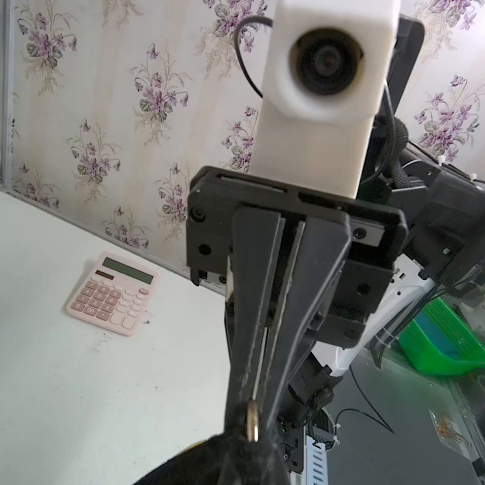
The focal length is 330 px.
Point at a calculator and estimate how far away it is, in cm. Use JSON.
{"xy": [110, 301], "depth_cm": 60.0}
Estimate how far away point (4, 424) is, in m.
0.406
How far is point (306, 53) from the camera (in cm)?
9.5
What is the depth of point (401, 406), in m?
0.763
